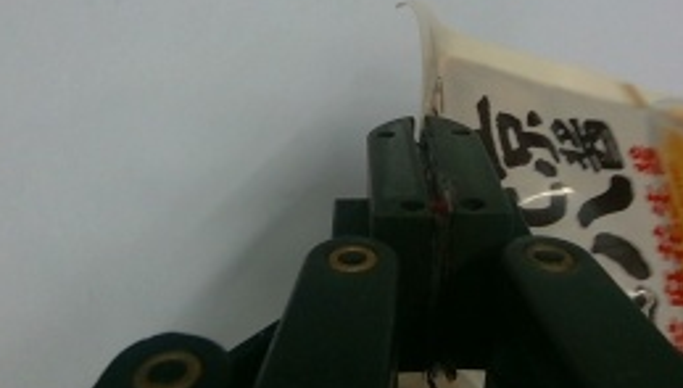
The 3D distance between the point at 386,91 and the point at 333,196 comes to 0.040 m.
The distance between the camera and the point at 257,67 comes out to 0.190 m.
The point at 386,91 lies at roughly 0.185 m from the camera.
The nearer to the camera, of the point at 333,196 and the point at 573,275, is the point at 573,275.
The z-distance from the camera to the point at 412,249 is 0.081 m.
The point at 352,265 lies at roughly 0.075 m from the camera.
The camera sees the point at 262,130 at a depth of 0.182 m.
